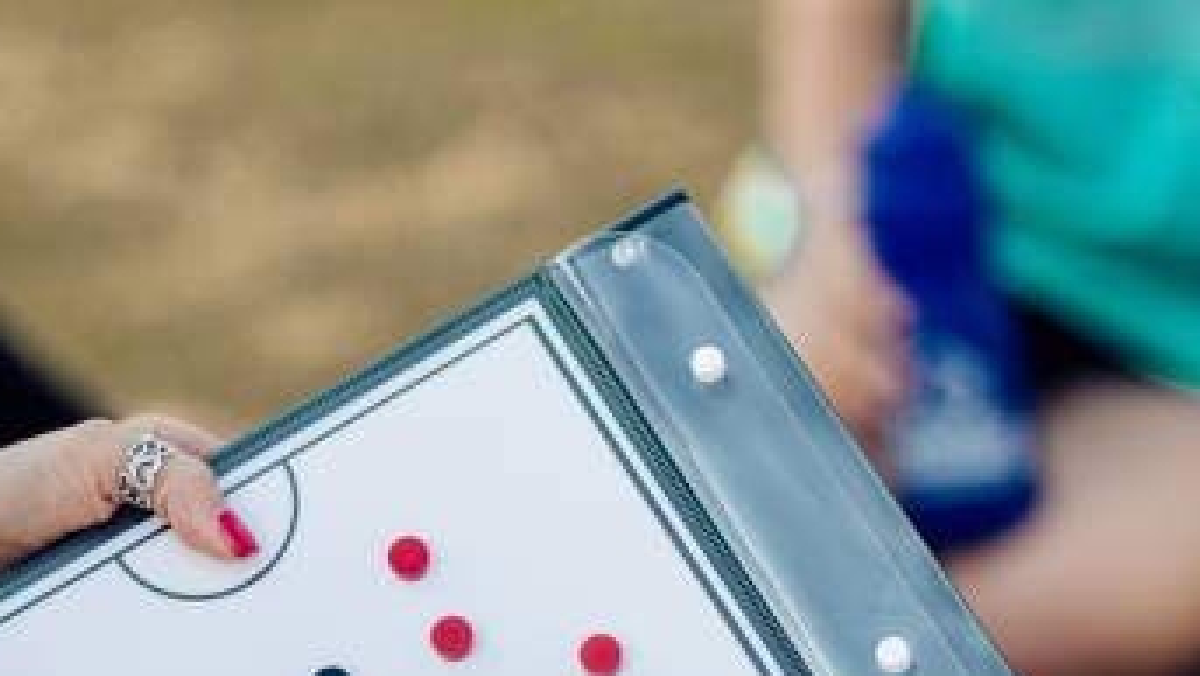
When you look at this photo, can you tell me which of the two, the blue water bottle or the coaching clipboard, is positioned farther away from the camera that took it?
The blue water bottle
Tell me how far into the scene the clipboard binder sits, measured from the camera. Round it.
117 centimetres
